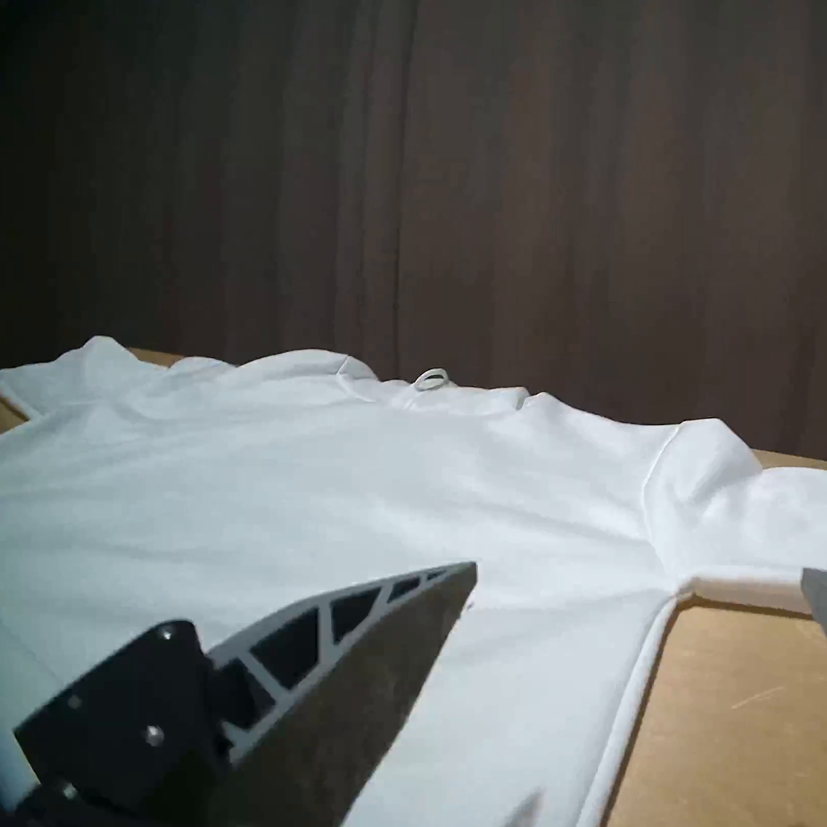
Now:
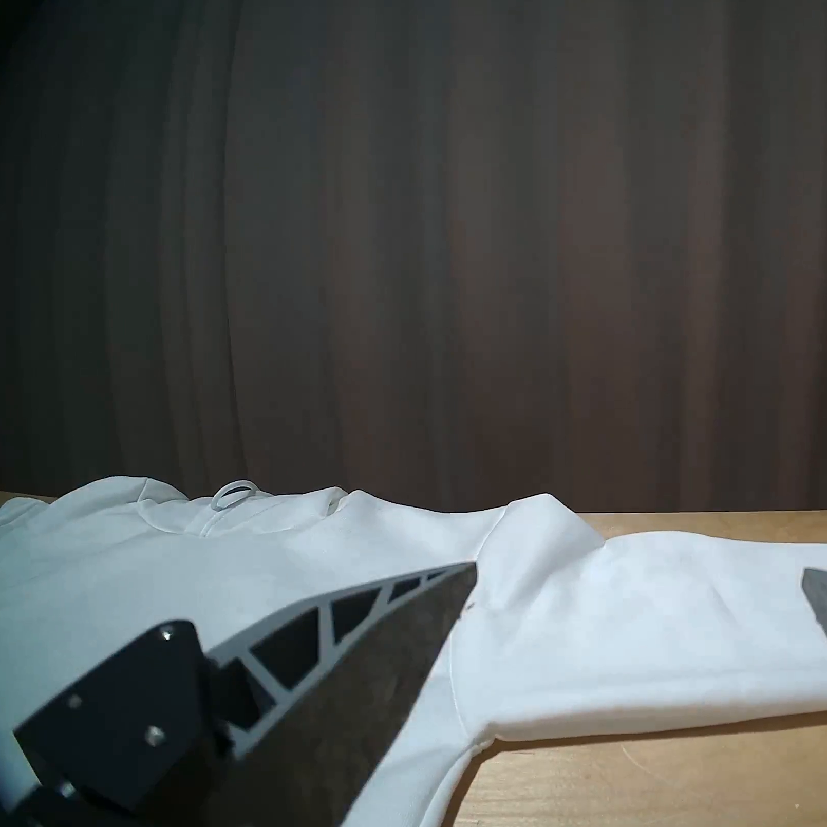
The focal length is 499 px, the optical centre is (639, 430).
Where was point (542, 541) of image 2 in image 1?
[715, 457]
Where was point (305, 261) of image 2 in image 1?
[477, 188]
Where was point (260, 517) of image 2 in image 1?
[458, 402]
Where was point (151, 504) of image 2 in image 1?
[350, 378]
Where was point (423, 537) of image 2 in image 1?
[607, 441]
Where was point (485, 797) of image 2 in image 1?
[687, 636]
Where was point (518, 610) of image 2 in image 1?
[698, 506]
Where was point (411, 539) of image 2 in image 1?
[597, 441]
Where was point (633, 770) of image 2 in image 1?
[807, 640]
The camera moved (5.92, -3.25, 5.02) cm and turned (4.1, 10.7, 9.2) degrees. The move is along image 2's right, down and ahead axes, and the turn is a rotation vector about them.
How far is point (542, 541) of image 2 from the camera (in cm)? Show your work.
Same point in image 1: (715, 457)
Lens distortion: small
With the camera's turn undone = (715, 457) rotated by (-4.1, -10.7, -9.2) degrees = (628, 487)
Disparity in x = 628 - 542 = 86 px
Pixels from centre = 628 - 639 = -11 px
Depth = (focal length × move right - pixels from centre × move ahead) / disparity = (499 × 5.92 - (-11) × 5.02) / 86 = (2954.08 - (-55.22)) / 86 = 3009.3 / 86 = 35.0 cm
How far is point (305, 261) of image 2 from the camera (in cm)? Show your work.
Same point in image 1: (477, 188)
Lens distortion: too large to triangulate
Depth ≈ 92.0 cm
